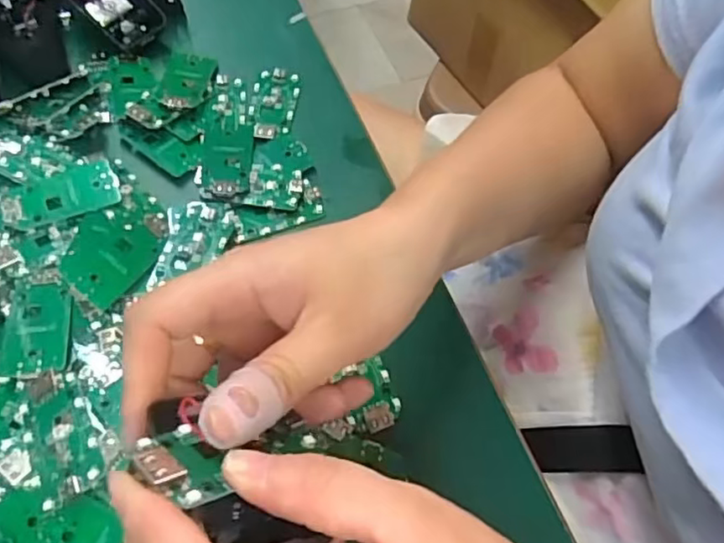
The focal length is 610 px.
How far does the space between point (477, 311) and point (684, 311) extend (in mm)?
210

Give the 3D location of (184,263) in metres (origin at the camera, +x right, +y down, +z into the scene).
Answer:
(-0.099, -0.006, 0.336)

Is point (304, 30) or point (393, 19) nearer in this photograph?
point (304, 30)

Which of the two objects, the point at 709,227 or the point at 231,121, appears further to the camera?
the point at 231,121

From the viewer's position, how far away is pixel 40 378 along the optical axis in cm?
28.5

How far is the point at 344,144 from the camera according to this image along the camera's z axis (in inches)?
15.70

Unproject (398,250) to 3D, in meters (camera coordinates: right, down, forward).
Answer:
(0.013, -0.008, 0.224)

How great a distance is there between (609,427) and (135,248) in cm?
27.0

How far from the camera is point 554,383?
13.86 inches

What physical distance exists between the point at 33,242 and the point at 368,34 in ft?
4.668

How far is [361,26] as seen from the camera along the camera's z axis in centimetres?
160.7

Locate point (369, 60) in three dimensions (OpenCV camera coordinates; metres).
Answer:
(0.018, -0.559, 1.569)

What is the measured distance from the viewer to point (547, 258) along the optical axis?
388 mm

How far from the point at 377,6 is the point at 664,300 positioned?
5.271 feet

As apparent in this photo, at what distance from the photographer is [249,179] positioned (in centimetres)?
37.0

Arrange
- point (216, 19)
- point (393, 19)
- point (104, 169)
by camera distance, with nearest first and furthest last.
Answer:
point (104, 169)
point (216, 19)
point (393, 19)

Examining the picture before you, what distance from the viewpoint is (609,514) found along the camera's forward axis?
33.0 cm

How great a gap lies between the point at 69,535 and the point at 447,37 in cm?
75.6

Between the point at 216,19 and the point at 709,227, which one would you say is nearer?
the point at 709,227

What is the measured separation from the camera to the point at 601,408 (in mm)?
336

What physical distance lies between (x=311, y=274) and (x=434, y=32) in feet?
2.421

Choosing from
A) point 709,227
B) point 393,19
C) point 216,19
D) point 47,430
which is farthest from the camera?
point 393,19

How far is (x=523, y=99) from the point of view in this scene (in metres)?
0.344
